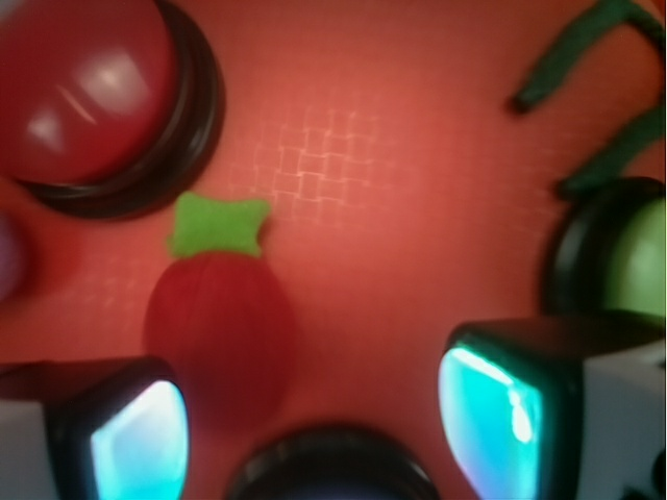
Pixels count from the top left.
the point at (40, 82) range from camera:
94 mm
Euclidean the point at (20, 105)–the point at (655, 193):
213 mm
farther from viewpoint the point at (477, 90) vs the point at (639, 256):
the point at (477, 90)
foreground pick, the point at (52, 226) vs the point at (20, 105):
the point at (20, 105)
Euclidean distance the point at (210, 415) to the point at (40, 82):
111 mm
